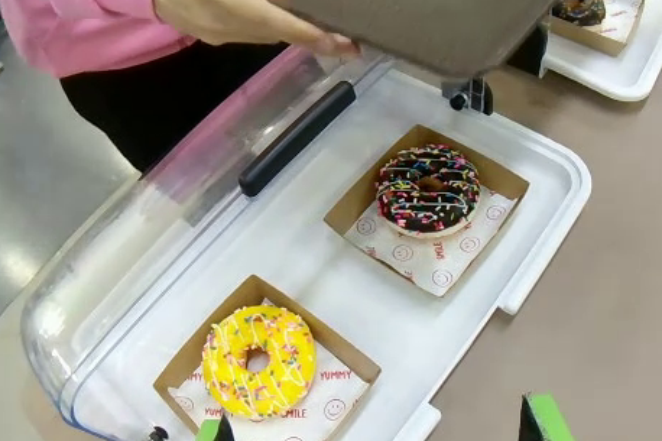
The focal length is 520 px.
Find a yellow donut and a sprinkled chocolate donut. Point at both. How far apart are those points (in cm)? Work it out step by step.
Yellow donut: pixel (273, 330), depth ≈ 40.8 cm
Sprinkled chocolate donut: pixel (428, 191), depth ≈ 45.4 cm
Difference across the image ≈ 17.2 cm
Depth difference = 45.4 - 40.8 = 4.6 cm
Distance = sqrt(difference across the image^2 + depth difference^2) = sqrt(17.2^2 + 4.6^2) = 17.8 cm
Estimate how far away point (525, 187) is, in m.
0.46
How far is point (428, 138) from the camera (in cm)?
49.5
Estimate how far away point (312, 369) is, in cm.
40.2
